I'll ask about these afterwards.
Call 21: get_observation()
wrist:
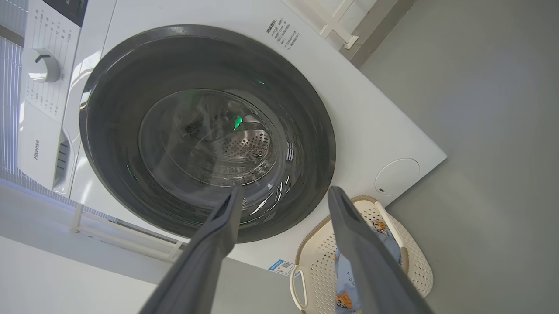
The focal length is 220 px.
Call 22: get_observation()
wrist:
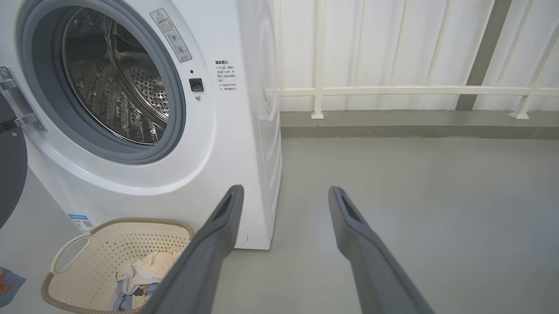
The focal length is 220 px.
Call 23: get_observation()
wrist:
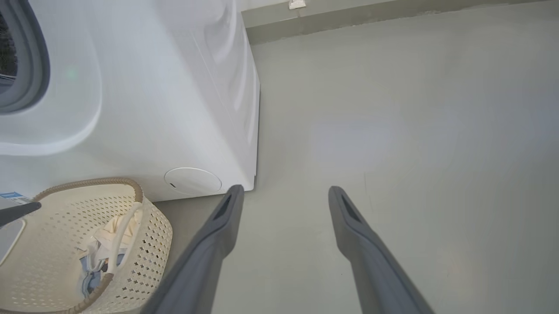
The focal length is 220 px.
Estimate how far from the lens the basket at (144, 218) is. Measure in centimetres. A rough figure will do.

35 centimetres.

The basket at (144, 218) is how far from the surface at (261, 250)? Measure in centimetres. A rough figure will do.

21 centimetres.

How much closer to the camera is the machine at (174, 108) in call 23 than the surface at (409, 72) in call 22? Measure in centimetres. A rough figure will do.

80 centimetres.

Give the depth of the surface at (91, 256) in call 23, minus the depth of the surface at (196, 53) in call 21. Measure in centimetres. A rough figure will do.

12 centimetres.

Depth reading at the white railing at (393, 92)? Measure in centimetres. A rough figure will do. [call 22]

109 centimetres.

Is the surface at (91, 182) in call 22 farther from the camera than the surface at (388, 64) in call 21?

No.

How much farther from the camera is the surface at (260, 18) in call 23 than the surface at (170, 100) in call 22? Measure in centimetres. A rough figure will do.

51 centimetres.

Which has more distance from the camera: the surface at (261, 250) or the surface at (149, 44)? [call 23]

The surface at (261, 250).

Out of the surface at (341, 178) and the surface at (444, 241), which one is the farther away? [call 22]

The surface at (341, 178).

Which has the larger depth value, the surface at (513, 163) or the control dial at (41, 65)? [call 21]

The surface at (513, 163).

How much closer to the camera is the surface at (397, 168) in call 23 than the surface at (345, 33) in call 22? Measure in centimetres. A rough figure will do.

59 centimetres.

